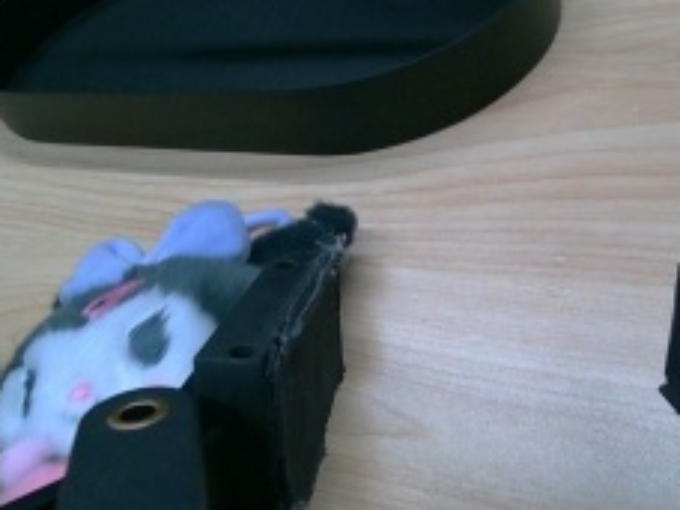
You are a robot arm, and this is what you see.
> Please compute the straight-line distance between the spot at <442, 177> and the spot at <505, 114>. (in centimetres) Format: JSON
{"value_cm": 3.5}
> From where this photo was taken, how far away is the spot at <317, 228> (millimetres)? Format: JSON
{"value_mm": 188}
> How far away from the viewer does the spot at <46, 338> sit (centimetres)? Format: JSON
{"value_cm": 14.1}
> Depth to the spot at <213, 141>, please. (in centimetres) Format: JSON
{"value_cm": 26.5}
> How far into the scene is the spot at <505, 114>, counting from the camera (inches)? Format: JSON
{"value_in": 8.8}
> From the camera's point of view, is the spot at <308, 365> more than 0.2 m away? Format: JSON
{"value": false}
